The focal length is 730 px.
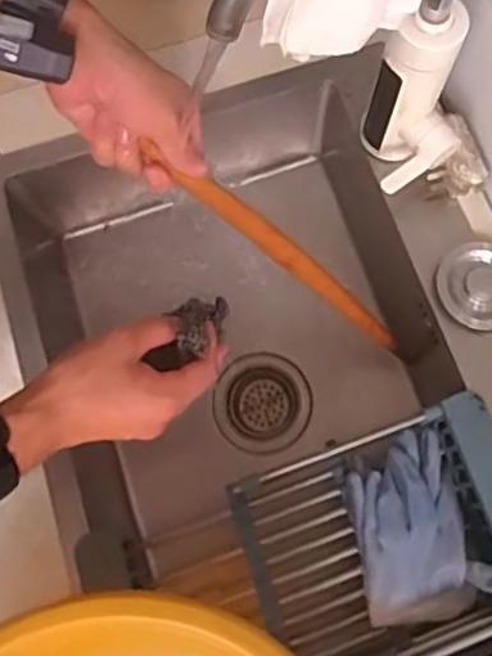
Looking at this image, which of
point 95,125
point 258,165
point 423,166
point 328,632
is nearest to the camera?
point 95,125

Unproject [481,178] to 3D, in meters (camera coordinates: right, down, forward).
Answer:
(0.225, -0.143, 0.668)

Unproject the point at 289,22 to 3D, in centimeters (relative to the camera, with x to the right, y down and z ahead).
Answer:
(2.5, -17.8, 40.1)

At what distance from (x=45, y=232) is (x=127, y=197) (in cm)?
10.0

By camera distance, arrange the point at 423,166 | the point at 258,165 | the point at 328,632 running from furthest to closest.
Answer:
the point at 258,165 → the point at 328,632 → the point at 423,166

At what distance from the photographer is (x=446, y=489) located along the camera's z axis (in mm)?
706

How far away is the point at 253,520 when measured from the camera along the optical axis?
713mm

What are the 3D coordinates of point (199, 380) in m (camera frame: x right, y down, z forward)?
(-0.033, 0.035, 0.555)

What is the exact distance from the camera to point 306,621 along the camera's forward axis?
709 millimetres

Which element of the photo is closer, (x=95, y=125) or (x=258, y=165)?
(x=95, y=125)

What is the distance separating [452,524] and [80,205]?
1.699ft

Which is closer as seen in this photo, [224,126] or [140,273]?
[224,126]

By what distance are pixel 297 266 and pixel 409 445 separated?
0.203 meters

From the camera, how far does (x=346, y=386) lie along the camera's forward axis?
0.884m

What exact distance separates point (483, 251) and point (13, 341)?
1.460ft

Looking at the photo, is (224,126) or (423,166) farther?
(224,126)

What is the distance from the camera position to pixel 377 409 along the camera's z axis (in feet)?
2.920

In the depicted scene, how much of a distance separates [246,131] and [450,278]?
0.276 metres

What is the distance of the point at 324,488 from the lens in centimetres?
73.4

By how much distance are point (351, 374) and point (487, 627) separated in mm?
311

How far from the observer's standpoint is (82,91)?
0.490 m

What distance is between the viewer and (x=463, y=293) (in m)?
0.681

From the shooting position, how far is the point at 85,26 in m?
0.465
